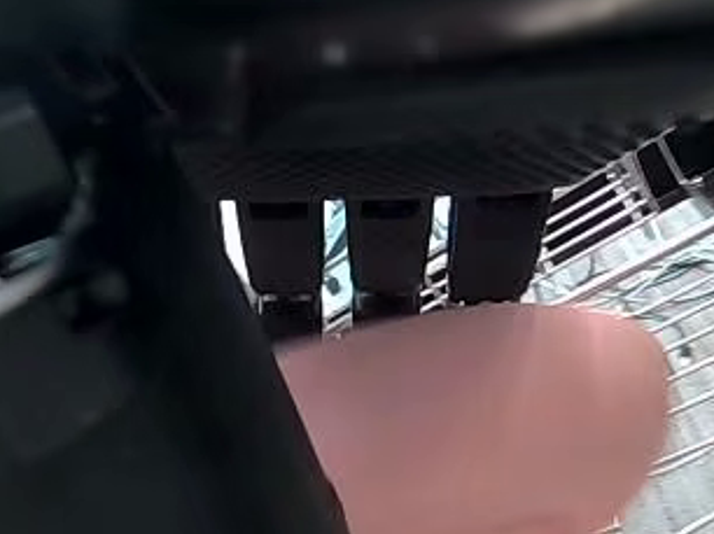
Prompt: From this vantage point, how far off is the point at [635, 472] (millimetres)?
Response: 114

Prompt: What depth would a depth sensor at the camera report for the point at [393, 369] (millimetres)?
Response: 96

Prompt: Tell me the distance from the viewpoint to the point at [355, 371]. (in millimetres)
Response: 94

Prompt: Which of the point at [89, 127] and the point at [591, 453] is at the greater distance from the camera?
Response: point at [591, 453]

